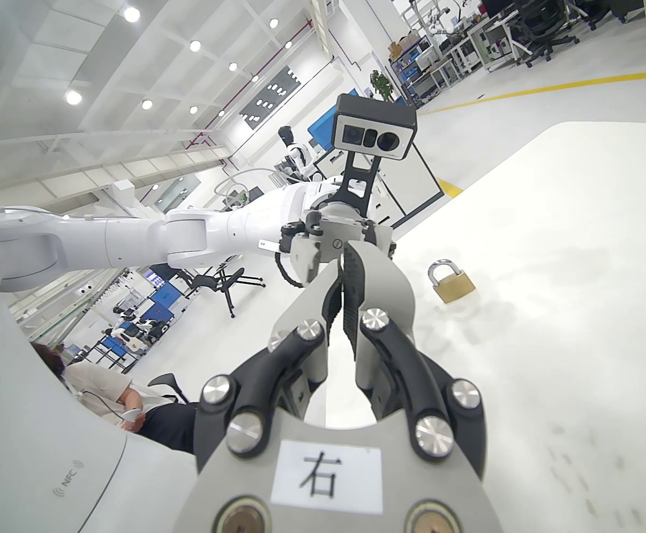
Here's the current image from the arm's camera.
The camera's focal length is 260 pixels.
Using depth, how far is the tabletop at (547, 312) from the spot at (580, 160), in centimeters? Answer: 26.5 centimeters
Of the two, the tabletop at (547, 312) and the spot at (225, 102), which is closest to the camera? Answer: The tabletop at (547, 312)
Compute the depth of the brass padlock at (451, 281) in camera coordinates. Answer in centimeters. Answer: 32.2 centimeters
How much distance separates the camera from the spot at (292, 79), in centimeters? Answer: 556.8 centimeters
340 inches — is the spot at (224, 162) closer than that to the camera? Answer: Yep
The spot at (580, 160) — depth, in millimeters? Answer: 330 millimeters
